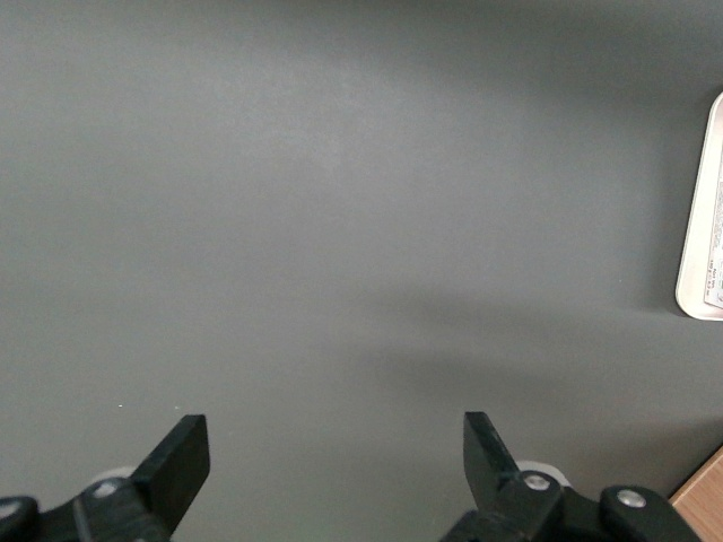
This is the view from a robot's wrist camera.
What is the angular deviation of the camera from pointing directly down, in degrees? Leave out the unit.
12

